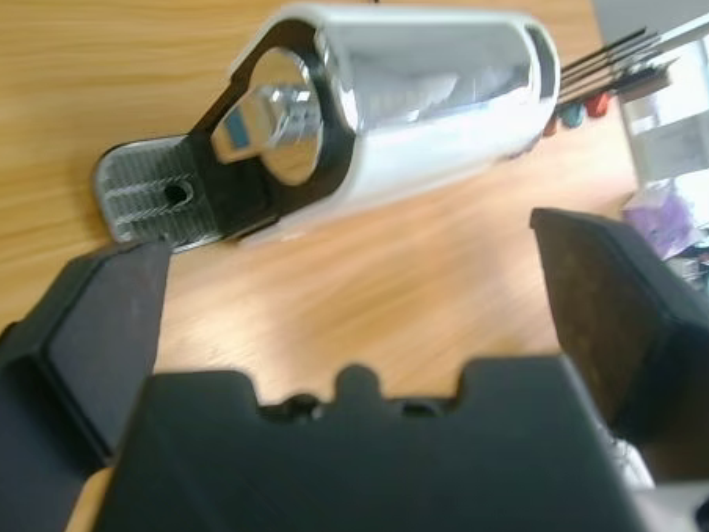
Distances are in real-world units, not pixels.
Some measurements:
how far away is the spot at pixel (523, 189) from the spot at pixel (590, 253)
My estimate is 63.3 cm.
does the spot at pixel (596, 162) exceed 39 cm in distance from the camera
yes
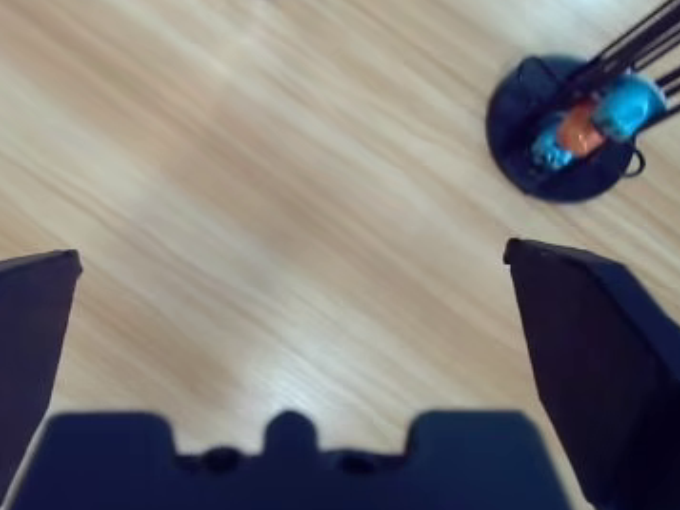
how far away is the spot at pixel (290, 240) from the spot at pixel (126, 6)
My estimate is 19.7 cm.
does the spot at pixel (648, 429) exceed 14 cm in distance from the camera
no
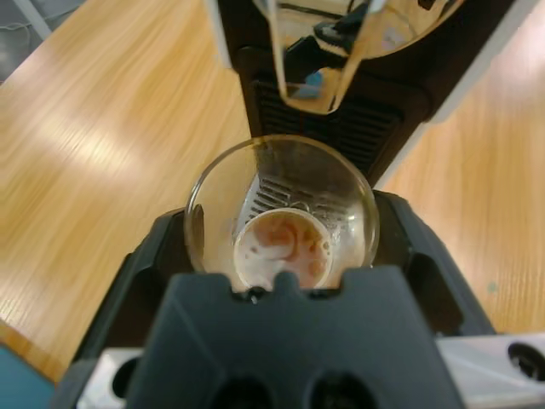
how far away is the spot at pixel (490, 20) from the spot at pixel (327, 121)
My estimate is 6.8 cm.
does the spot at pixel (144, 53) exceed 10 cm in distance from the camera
yes
